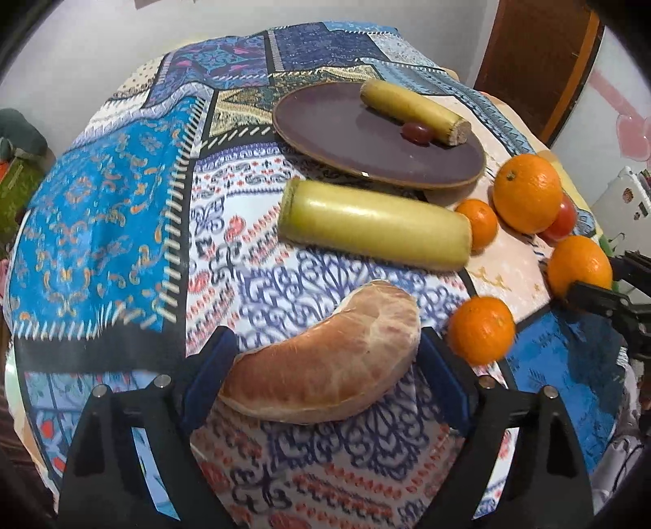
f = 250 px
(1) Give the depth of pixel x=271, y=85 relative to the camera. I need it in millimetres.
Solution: Maybe 265 millimetres.
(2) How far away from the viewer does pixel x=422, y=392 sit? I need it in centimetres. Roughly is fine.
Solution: It's 10 centimetres away.
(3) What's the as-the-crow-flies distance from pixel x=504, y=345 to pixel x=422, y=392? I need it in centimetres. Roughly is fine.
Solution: Estimated: 5 centimetres.
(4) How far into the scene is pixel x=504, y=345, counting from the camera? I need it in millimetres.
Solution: 94 millimetres from the camera.
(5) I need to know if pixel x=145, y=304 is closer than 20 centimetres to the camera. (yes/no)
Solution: yes
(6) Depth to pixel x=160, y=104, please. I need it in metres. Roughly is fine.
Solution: It's about 0.23 metres away.
